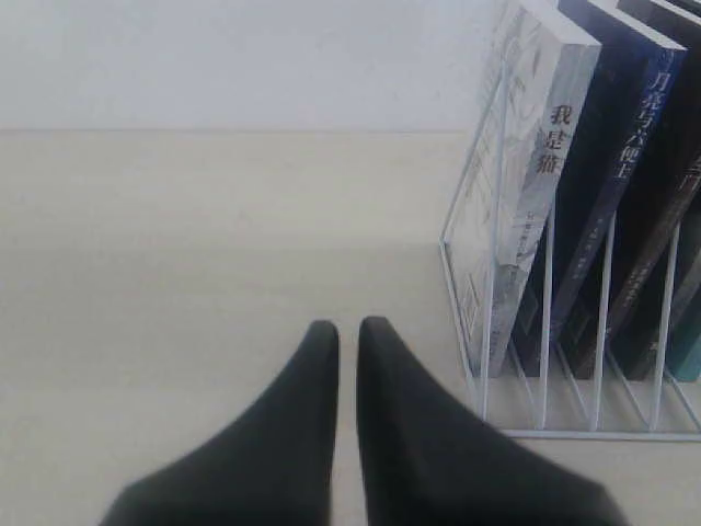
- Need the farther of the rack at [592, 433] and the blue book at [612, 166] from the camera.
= rack
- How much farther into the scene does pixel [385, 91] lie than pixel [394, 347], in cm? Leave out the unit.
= 56
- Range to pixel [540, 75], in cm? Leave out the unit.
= 26
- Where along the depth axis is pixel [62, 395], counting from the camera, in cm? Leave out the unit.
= 33
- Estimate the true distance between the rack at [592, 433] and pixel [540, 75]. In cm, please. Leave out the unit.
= 21
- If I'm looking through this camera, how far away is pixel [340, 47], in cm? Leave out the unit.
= 63
